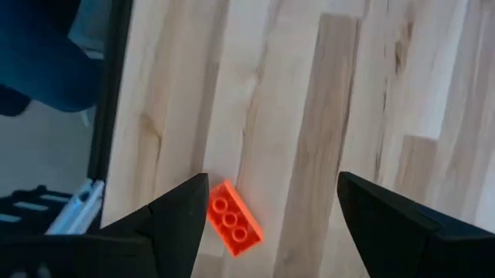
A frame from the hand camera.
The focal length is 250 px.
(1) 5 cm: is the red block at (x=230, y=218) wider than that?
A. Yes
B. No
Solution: B
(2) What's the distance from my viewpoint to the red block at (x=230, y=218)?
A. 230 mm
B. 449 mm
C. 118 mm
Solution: A
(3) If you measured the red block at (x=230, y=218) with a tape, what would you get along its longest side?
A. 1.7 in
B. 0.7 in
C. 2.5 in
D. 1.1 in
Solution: C
